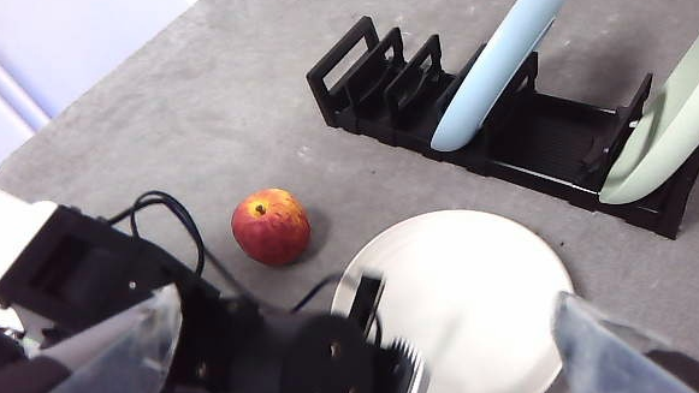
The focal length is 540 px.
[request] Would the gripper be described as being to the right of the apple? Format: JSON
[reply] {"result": true}
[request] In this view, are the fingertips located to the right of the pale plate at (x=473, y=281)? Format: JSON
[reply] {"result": false}
